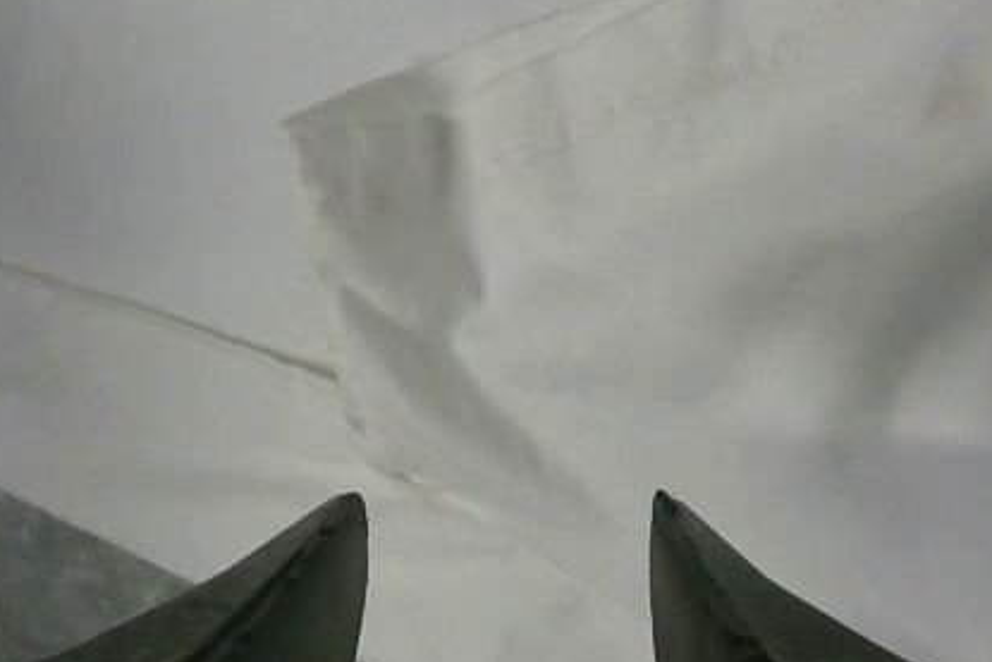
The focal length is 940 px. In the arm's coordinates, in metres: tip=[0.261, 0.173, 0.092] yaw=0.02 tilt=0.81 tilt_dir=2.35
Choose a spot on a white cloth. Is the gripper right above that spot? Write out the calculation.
White cloth: at (58, 244)
Where the gripper would land: (727, 393)
Offset right in the image ≈ -0.272 m
Offset up in the image ≈ 0.010 m
Image right, in the arm's axes = (cos(yaw), sin(yaw)) = (cos(0.02), sin(0.02)) = (1.000, 0.020)
Image up, in the arm's axes = (-sin(yaw), cos(yaw)) = (-0.020, 1.000)
Move = offset right × image right + offset up × image up = -0.272 × (1.000, 0.020) + 0.010 × (-0.020, 1.000) = (-0.272, 0.005) m
Target = tip + move = (0.261, 0.173) + (-0.272, 0.005) = (-0.011, 0.178) m
Length of the move = √((-0.272)² + 0.005²) = 0.272 m
Lined up (within 0.02 m)? 0.272 ≥ 0.02, so no
